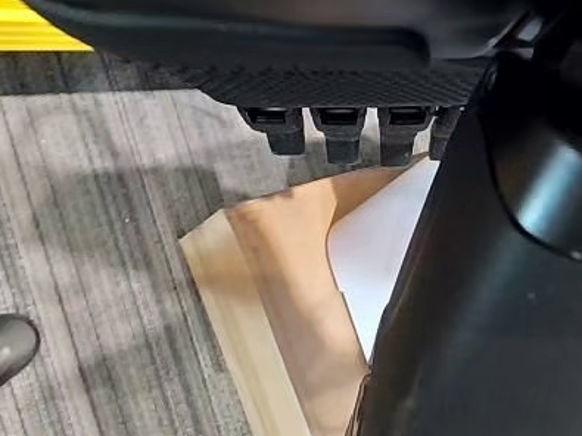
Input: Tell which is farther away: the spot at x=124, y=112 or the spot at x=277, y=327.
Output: the spot at x=124, y=112
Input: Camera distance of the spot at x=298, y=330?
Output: about 44.3 cm
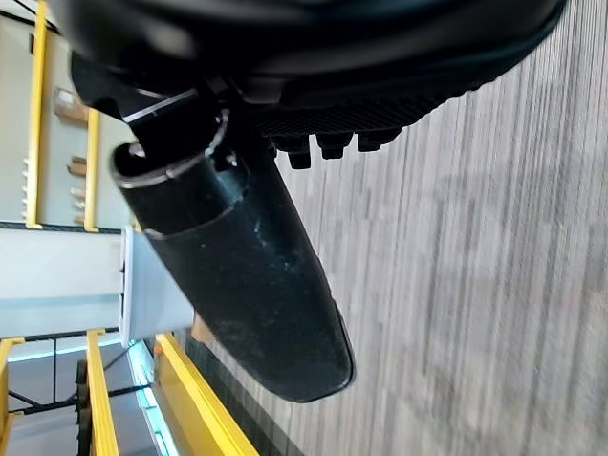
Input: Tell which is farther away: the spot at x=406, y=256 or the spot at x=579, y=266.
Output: the spot at x=406, y=256
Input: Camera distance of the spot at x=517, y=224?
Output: about 57.2 cm
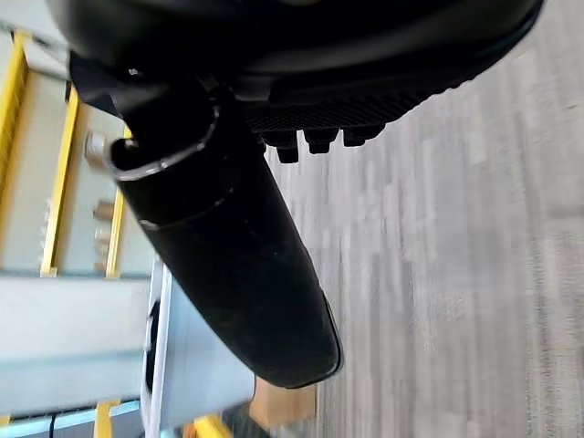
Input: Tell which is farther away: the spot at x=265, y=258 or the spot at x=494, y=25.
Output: the spot at x=265, y=258
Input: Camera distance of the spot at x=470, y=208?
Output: about 63.7 cm
